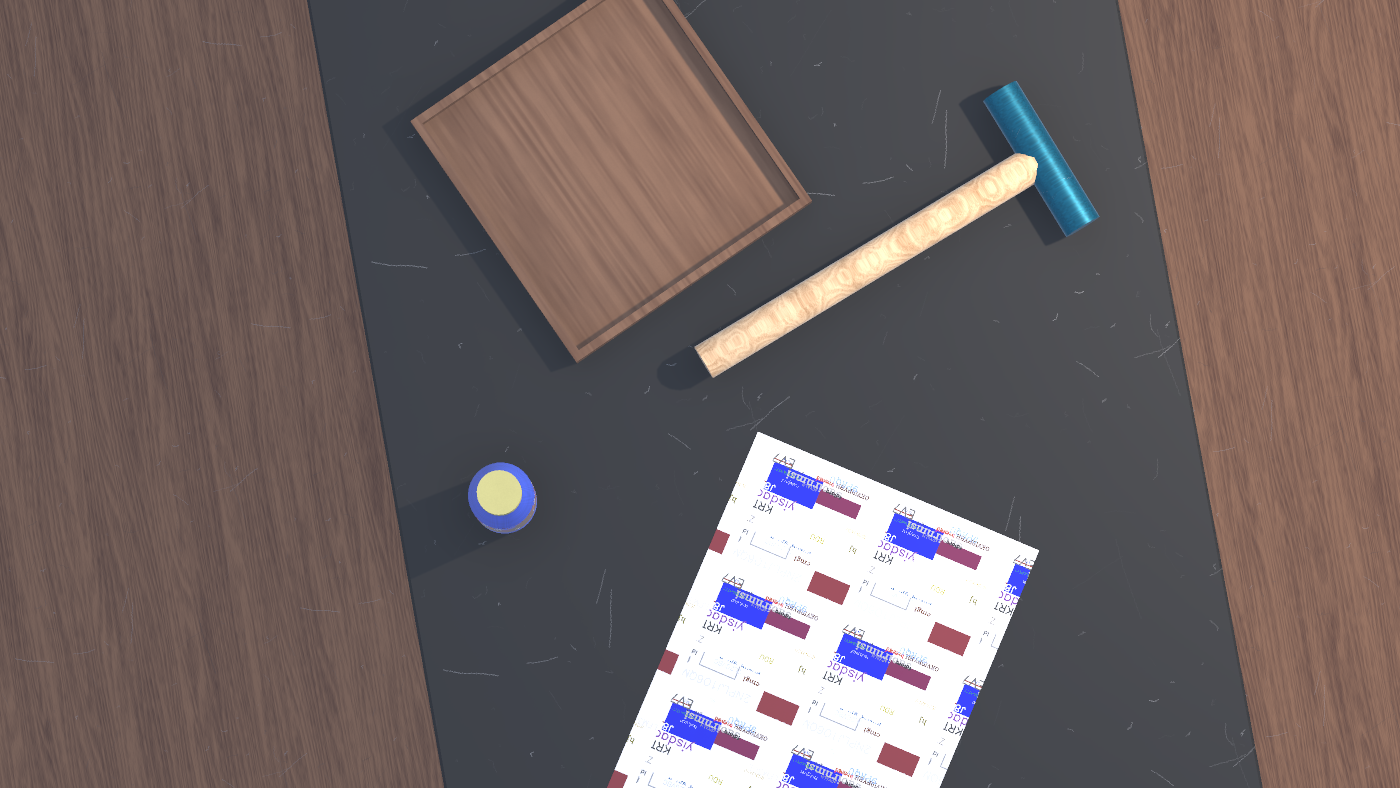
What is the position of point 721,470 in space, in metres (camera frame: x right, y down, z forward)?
(0.015, 0.053, 4.149)

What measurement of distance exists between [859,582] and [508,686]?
0.825ft

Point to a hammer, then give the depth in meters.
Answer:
(920, 231), 4.135 meters

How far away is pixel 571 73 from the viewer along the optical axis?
416.6 centimetres

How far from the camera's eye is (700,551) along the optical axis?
4.145 meters

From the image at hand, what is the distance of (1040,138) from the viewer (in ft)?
13.581

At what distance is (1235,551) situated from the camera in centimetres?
480.2

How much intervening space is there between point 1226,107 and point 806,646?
34.25 inches

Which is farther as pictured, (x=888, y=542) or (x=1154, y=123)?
(x=1154, y=123)

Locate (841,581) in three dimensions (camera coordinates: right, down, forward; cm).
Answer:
(9.7, 12.9, 414.3)

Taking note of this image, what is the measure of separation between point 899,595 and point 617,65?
41.5cm

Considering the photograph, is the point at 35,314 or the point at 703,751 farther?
the point at 35,314

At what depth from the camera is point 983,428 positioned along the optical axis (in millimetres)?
4150

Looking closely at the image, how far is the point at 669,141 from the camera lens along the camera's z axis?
4162 mm

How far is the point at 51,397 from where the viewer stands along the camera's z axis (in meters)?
4.813

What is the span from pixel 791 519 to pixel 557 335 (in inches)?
8.08

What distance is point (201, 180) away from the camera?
482.5 centimetres

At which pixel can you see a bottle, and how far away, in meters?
[502, 497], 4.039 meters
